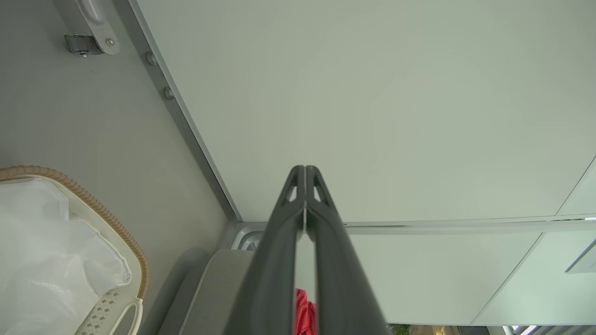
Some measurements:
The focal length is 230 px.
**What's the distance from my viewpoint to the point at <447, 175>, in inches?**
about 25.9 inches

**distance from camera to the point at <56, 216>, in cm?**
about 30.2 centimetres

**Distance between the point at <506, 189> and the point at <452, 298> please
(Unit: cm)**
about 72.5 centimetres

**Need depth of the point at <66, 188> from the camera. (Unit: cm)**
about 28.7 centimetres

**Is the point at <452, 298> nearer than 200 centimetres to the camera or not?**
yes

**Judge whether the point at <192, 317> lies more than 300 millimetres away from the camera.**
yes

